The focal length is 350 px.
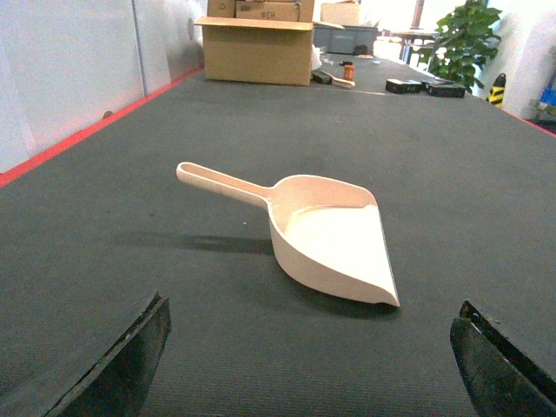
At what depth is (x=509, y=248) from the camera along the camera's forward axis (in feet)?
1.55

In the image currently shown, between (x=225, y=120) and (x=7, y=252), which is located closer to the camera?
(x=7, y=252)

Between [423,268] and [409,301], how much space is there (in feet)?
0.23

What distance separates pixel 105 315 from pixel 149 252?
113 mm

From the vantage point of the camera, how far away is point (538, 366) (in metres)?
0.07

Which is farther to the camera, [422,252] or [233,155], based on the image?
[233,155]

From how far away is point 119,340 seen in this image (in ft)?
0.25

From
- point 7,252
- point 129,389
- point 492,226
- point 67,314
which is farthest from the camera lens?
point 492,226

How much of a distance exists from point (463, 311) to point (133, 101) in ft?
4.30

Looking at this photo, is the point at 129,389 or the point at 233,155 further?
the point at 233,155

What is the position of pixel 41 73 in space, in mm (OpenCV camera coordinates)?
(-538, -310, 753)

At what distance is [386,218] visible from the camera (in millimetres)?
539

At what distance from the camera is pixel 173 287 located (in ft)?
1.30

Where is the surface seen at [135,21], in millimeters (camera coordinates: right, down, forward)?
(-518, -662, 1175)

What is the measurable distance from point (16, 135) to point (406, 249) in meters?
0.76

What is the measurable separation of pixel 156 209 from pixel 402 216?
39.0 cm

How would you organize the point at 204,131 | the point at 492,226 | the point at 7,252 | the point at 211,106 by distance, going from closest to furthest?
the point at 7,252
the point at 492,226
the point at 204,131
the point at 211,106

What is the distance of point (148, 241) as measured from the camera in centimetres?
47.4

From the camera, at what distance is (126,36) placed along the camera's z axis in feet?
3.69

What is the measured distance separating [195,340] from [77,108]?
81.2 centimetres

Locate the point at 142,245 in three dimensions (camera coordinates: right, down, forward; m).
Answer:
(-0.194, 0.041, 0.464)

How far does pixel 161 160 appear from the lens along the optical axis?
2.473 ft

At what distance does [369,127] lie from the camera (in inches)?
40.03
